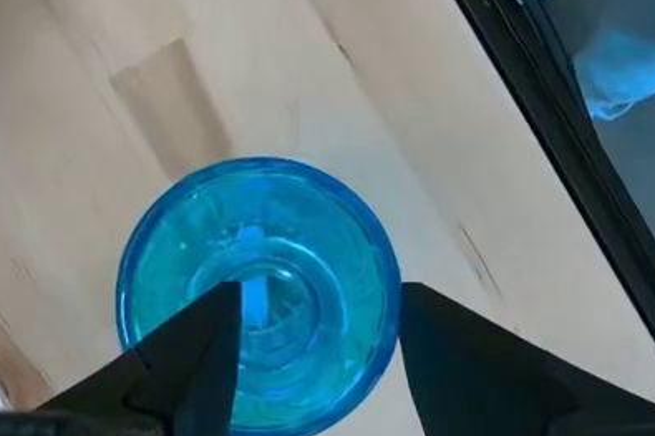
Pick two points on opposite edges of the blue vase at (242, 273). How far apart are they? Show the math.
True span ~ 6.6 cm
Edges: (159, 199), (372, 389)
Span in the image = sqrt((372 - 159)**2 + (389 - 199)**2) = 285 px
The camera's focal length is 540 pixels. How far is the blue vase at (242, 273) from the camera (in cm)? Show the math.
Distance = focal length * true span / span in the image = 540 * 6.6 / 285 = 12.5 cm
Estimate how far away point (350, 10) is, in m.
0.211
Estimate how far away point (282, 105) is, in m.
0.209
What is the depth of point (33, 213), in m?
0.200
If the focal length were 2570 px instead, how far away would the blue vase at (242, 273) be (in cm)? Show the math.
Distance = focal length * true span / span in the image = 2570 * 6.6 / 285 = 59.5 cm
